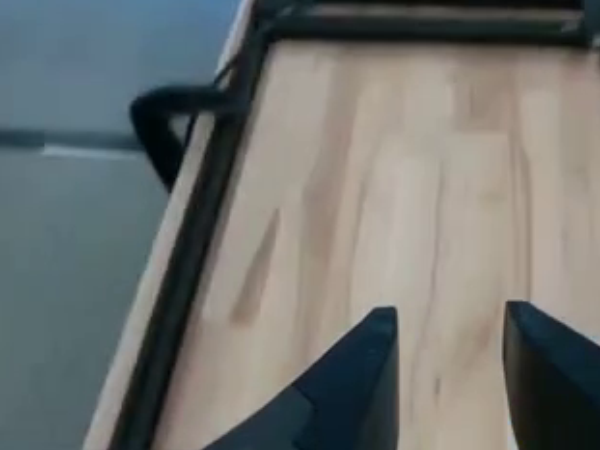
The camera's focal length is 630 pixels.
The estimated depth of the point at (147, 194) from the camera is 61.7 in.
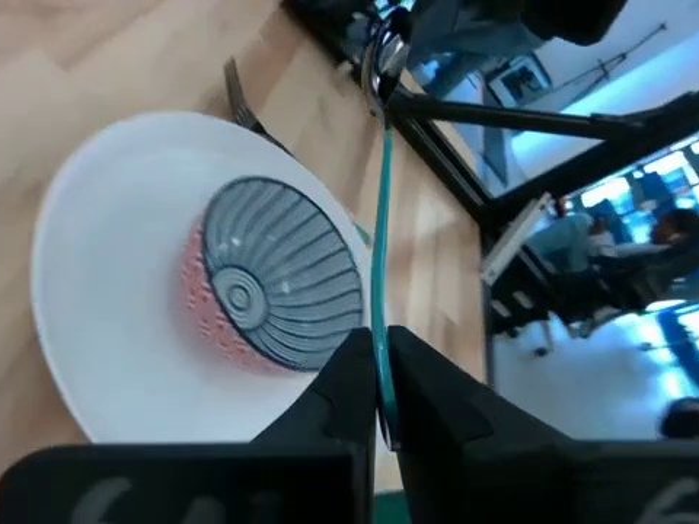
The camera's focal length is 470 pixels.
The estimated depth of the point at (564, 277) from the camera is 32.1 in.
